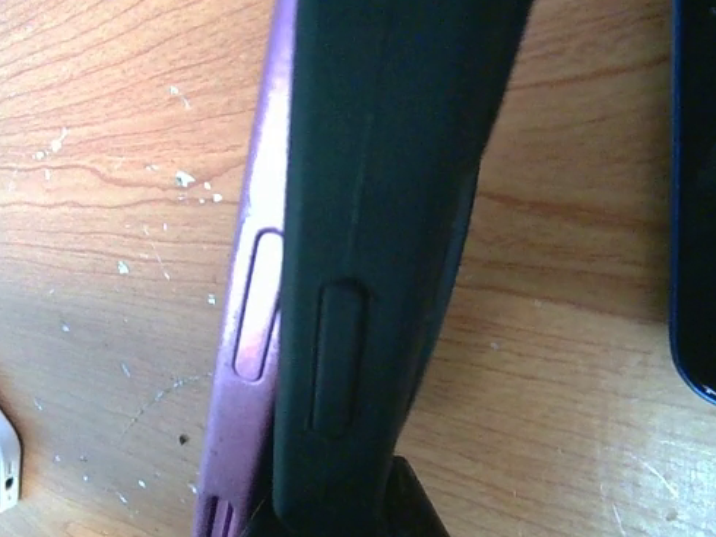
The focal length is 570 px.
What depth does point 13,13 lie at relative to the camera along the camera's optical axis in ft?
0.74

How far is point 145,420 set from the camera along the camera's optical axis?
233mm

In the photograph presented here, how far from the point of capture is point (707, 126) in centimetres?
9.2

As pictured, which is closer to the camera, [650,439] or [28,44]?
[650,439]

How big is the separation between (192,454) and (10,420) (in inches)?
7.31

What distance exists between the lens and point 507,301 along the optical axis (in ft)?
0.41

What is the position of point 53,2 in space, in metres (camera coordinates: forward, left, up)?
(0.205, 0.111, 0.097)

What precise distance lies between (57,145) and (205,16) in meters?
0.10

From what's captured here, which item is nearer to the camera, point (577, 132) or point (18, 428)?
point (577, 132)

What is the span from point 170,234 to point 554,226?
13.0 cm

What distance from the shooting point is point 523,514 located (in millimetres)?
135

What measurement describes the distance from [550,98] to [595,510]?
88 millimetres

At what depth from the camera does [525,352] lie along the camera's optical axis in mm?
126

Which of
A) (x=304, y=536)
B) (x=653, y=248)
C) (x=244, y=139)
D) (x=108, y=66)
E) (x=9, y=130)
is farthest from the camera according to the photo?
(x=9, y=130)

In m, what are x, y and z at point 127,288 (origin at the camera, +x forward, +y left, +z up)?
(0.218, 0.089, -0.008)

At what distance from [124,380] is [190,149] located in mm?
112

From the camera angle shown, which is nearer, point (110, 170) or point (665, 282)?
point (665, 282)

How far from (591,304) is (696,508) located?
0.04 meters

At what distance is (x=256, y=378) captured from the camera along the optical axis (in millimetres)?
62

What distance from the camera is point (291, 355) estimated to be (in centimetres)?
5.1

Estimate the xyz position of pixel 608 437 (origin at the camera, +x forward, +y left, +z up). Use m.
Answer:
(0.119, -0.052, -0.035)

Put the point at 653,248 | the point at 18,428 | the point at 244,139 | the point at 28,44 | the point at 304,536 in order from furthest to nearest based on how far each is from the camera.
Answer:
the point at 18,428 → the point at 28,44 → the point at 244,139 → the point at 653,248 → the point at 304,536

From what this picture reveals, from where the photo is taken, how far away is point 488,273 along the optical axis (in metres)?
0.13
